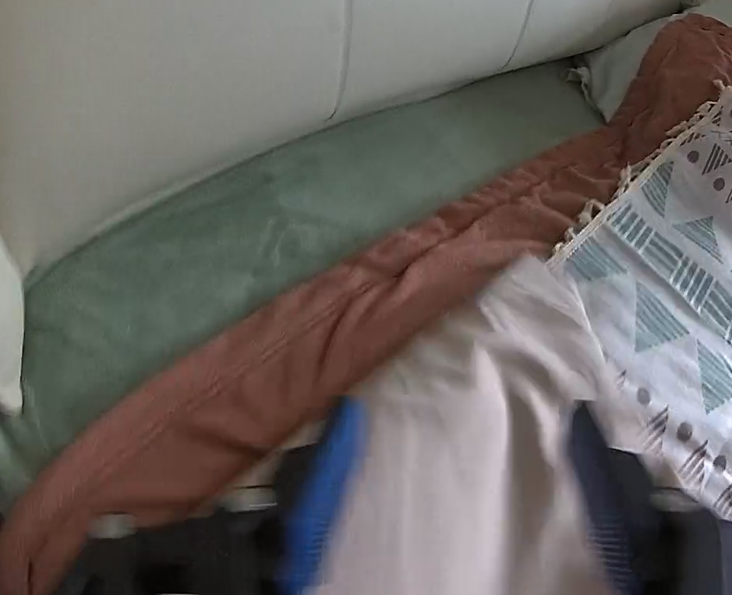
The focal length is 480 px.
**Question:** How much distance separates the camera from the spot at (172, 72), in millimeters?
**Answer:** Maybe 237 millimeters.

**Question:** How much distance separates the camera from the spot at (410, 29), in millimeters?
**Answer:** Maybe 326 millimeters.

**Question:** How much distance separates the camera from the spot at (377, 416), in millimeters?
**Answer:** Maybe 223 millimeters.

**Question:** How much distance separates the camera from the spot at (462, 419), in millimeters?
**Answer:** Maybe 232 millimeters.

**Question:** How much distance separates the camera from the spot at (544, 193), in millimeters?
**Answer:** Maybe 415 millimeters.

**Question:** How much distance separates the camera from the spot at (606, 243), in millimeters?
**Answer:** Maybe 380 millimeters.

